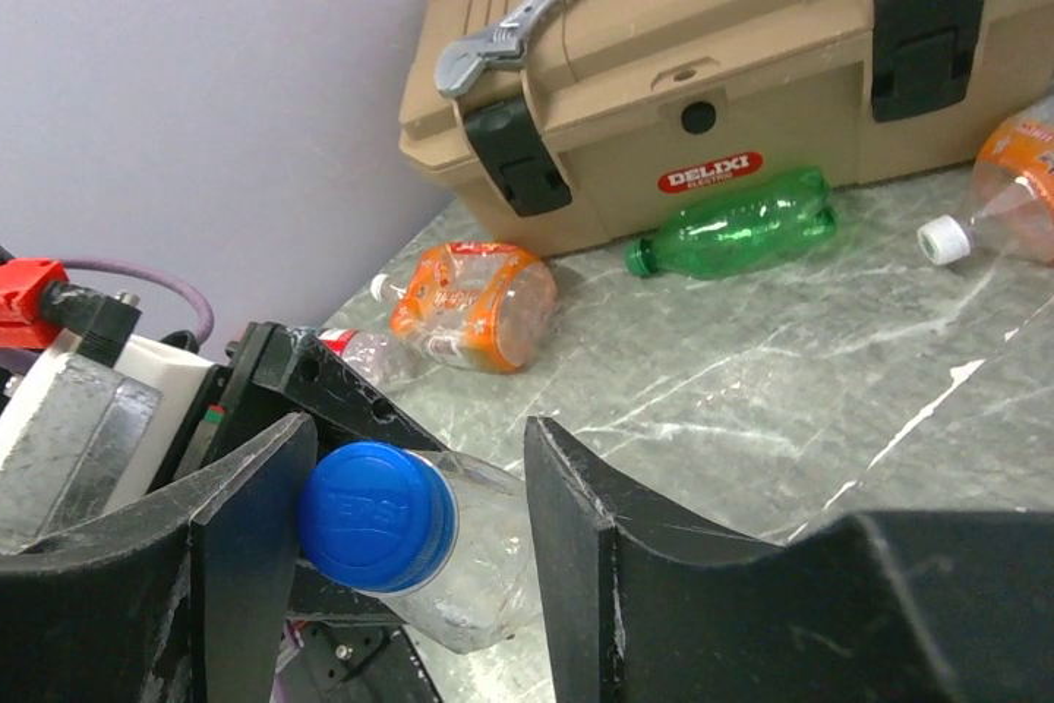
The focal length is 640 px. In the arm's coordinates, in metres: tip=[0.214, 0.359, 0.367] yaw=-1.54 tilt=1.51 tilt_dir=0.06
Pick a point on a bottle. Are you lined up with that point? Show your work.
Bottle: pixel (745, 230)
Where the gripper would land if it went straight down: (716, 668)
Error right in the image ≈ 0.102 m
Error up in the image ≈ 0.290 m
Image right, in the arm's axes = (cos(yaw), sin(yaw)) = (cos(-1.54), sin(-1.54)) = (0.031, -1.000)
Image up, in the arm's axes = (-sin(yaw), cos(yaw)) = (1.000, 0.031)
Move = error right × image right + error up × image up = 0.102 × (0.031, -1.000) + 0.290 × (1.000, 0.031) = (0.293, -0.093) m
Goal = tip + move = (0.214, 0.359) + (0.293, -0.093) = (0.507, 0.266) m
Length of the move = √(0.293² + (-0.093)²) = 0.307 m
Lined up (within 0.02 m)? 0.307 ≥ 0.02, so no
